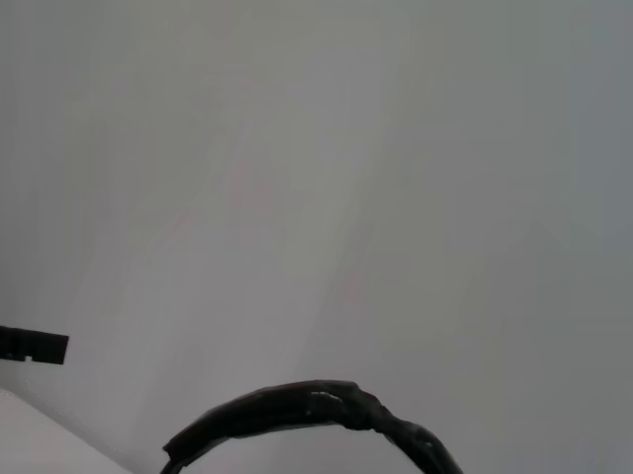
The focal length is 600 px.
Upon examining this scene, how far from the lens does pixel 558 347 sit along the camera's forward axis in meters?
0.398

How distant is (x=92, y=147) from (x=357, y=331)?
36.8 cm

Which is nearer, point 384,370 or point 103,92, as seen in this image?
point 384,370

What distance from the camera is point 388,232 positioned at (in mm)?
471

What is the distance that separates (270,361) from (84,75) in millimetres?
388

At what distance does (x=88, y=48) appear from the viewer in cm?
66.3

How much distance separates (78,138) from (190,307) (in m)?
0.244

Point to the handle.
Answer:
[306,411]

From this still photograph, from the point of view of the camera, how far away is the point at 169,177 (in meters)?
0.592

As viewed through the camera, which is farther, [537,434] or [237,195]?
[237,195]

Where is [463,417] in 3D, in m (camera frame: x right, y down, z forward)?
(0.099, 0.126, 0.425)

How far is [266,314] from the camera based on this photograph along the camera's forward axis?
0.522 meters

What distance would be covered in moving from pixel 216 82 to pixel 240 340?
244 mm

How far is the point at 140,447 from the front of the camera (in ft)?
1.905

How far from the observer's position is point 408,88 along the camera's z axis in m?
0.473

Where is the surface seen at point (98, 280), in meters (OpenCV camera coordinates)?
(-0.235, 0.045, 0.630)

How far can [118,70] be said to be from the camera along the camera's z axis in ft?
2.092

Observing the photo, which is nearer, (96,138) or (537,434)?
(537,434)
